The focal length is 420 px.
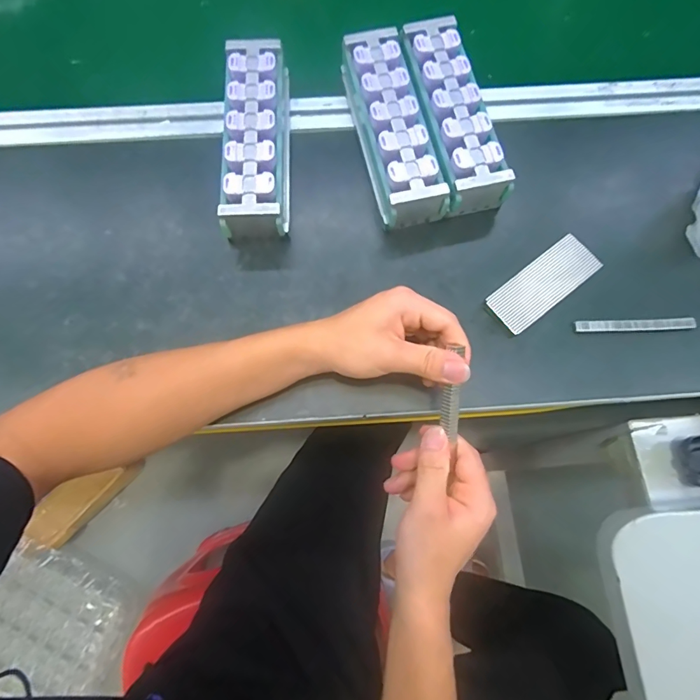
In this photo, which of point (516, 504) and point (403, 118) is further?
point (516, 504)

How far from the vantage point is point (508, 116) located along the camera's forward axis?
444mm

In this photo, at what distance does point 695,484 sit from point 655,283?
8.13 inches

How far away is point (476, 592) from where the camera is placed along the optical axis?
0.718 m

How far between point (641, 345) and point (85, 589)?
106.7 centimetres

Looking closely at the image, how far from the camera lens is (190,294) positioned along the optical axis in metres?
0.384

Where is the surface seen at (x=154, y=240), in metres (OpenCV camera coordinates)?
(-0.186, -0.104, 0.402)

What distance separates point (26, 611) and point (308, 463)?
0.820 m

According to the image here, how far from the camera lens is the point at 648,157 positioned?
45.2 centimetres

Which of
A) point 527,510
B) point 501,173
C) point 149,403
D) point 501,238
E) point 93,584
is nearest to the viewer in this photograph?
point 149,403

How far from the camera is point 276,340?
315 mm

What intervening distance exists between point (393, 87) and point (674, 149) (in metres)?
0.309

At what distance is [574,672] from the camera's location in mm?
500

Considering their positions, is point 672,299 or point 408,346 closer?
point 408,346

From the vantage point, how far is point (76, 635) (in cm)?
86.1

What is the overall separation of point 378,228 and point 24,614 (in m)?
1.081

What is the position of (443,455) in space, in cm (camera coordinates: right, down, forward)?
(6.9, 7.9, 31.4)

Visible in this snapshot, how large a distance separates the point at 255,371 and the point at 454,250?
22.5cm

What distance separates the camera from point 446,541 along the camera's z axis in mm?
292

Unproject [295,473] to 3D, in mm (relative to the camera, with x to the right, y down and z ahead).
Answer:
(-68, 155, 531)

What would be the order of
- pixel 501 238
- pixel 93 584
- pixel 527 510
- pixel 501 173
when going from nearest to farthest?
pixel 501 173 → pixel 501 238 → pixel 93 584 → pixel 527 510

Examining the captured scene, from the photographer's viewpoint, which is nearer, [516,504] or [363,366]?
[363,366]

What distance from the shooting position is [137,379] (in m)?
0.300
